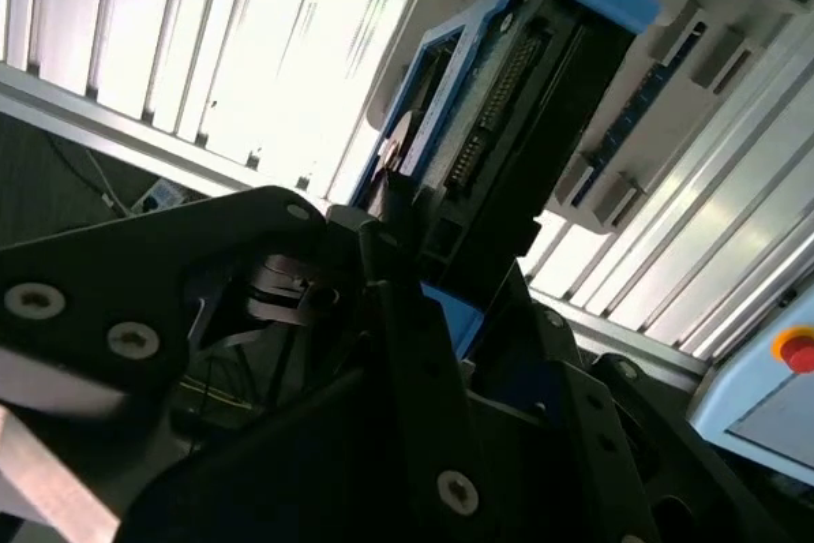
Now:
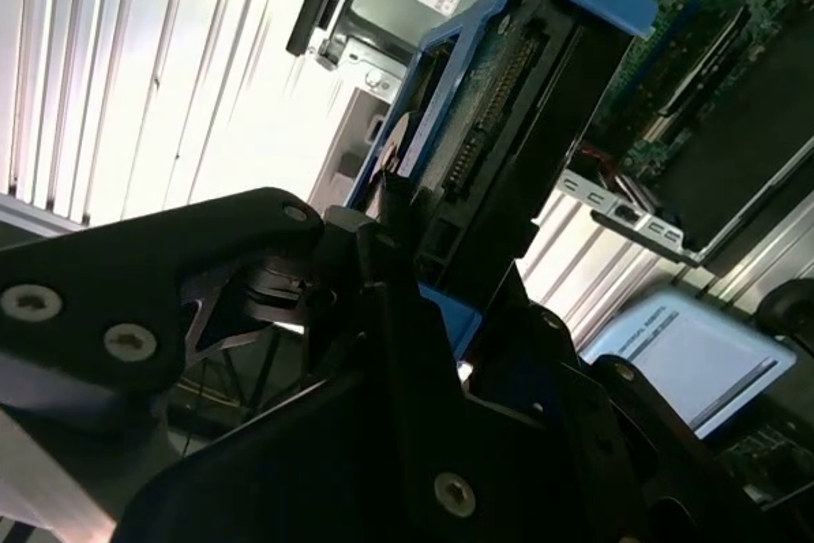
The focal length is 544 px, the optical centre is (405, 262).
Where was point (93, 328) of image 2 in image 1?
on the gripper
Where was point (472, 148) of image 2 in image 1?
moved
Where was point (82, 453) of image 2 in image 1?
on the gripper
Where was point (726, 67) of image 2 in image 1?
out of view
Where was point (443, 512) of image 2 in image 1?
on the gripper
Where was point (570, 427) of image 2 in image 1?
on the gripper
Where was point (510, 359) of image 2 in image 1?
on the gripper
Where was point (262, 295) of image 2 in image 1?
on the gripper
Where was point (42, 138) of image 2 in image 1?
out of view
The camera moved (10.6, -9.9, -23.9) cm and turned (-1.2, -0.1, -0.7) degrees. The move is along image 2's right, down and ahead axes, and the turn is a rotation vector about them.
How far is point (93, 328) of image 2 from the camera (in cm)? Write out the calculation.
Same point in image 1: it moves with the camera, so can't triangulate
Depth by eye ≈ 6.7 cm
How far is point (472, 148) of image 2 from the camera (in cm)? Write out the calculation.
Same point in image 1: it moved, so can't triangulate
Depth by eye ≈ 12.0 cm
